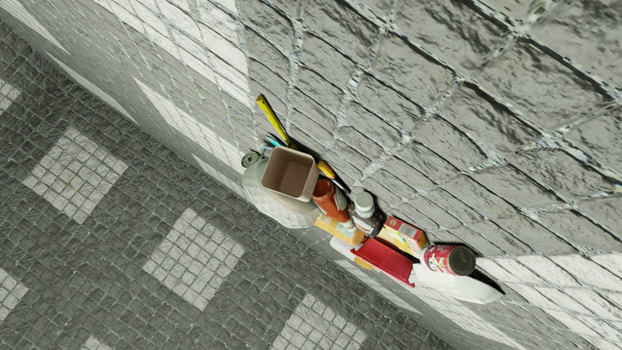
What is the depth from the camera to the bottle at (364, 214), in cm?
95.8
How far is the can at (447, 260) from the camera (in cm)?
84.9
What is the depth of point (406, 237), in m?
0.94
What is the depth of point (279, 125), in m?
0.83
